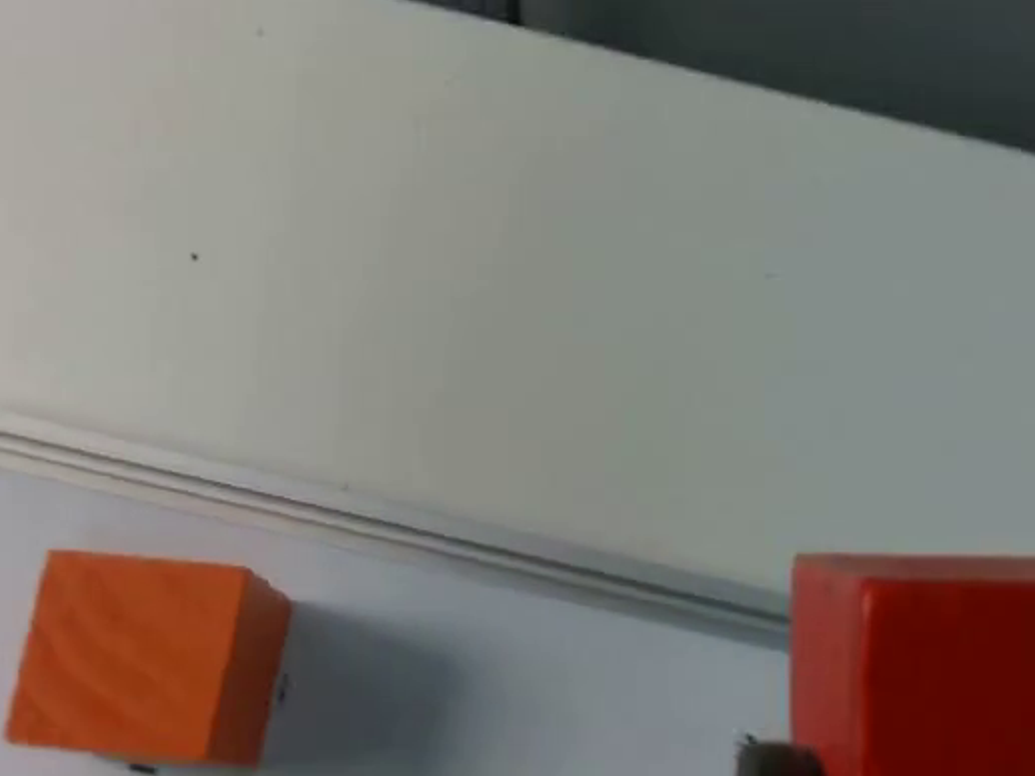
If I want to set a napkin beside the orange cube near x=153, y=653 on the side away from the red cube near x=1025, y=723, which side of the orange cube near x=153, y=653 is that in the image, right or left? left
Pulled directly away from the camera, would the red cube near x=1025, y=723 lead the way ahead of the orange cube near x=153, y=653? no
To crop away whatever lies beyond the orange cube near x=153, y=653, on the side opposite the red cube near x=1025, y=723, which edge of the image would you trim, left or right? left
